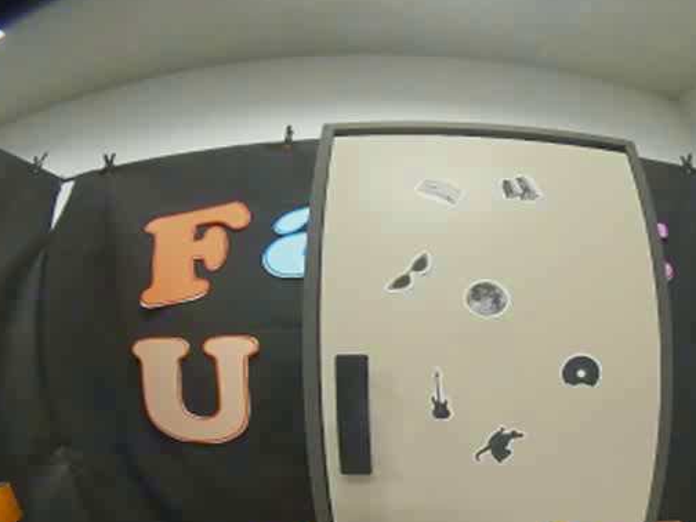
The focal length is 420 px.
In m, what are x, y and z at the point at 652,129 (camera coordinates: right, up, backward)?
(1.085, 0.730, -1.213)

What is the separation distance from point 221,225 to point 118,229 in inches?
11.95

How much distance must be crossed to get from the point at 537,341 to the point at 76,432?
1.056 meters

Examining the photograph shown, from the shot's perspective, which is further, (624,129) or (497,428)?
(624,129)

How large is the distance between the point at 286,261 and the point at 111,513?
88.5 cm

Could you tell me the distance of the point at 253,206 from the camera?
1.040 meters

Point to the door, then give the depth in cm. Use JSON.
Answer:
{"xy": [508, 481], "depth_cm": 34.0}

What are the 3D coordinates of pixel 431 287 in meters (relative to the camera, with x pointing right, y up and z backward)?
(0.082, -0.030, -0.411)

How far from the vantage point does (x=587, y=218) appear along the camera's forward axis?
40.4 cm

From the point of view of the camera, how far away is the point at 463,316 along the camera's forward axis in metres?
0.397

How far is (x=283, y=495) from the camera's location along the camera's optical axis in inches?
32.45

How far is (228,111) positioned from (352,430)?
46.96 inches

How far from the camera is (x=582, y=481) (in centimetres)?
32.3

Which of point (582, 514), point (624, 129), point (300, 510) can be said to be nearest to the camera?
point (582, 514)

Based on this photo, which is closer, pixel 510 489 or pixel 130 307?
pixel 510 489

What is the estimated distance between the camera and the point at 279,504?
0.818m

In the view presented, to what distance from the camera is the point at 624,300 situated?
370 millimetres

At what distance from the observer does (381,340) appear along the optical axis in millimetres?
403
